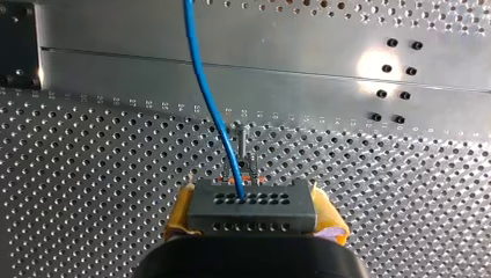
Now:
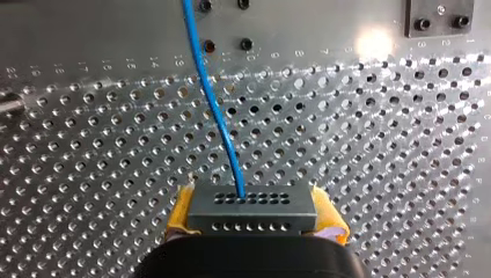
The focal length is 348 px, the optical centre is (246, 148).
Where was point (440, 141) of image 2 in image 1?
out of view
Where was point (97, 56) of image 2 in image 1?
[302, 111]
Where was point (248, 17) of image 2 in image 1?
[405, 103]
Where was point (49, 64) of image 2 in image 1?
[270, 111]
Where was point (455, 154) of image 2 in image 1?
out of view
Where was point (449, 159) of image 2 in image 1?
out of view
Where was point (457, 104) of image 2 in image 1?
out of view
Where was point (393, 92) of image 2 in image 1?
[481, 162]
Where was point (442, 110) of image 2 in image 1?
out of view
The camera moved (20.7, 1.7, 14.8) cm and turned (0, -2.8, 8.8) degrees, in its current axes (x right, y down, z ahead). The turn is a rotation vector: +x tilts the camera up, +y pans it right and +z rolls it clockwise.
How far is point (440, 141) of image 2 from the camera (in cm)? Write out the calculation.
Match in image 1: out of view, so can't triangulate
Depth by eye ≈ 31.4 cm
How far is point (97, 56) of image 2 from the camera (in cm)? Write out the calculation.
Match in image 1: (302, 111)
Lens distortion: small
With the camera's turn undone = (302, 111) rotated by (0, 2.8, -8.8) degrees = (313, 101)
Parallax in x = 313 - 97 = 216 px
Pixels from centre = 313 - 246 = 67 px
Depth = (focal length · move right - pixels from centre · move ahead) / parallax = (348 · 20.7 - 67 · 14.8) / 216 = (7203.6 - 991.6) / 216 = 6212 / 216 = 28.8 cm
